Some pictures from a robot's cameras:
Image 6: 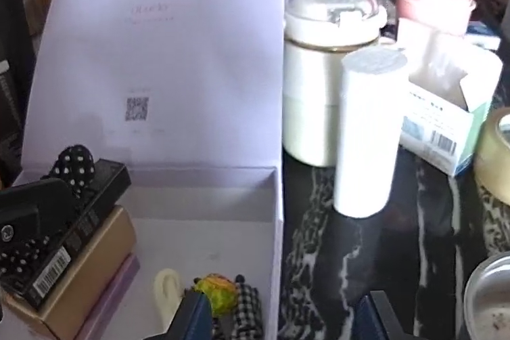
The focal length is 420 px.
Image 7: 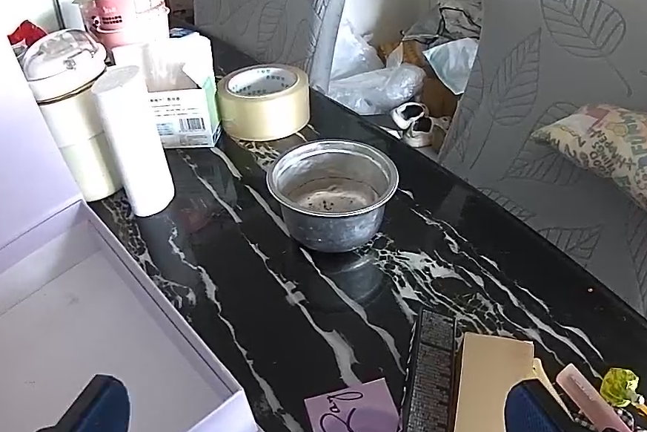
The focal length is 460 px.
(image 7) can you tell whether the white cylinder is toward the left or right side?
left
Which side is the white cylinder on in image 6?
right
